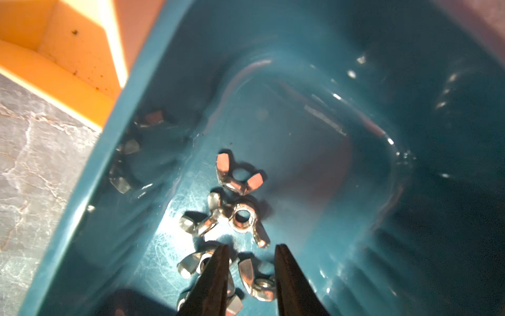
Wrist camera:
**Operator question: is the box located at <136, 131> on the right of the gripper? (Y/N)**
N.

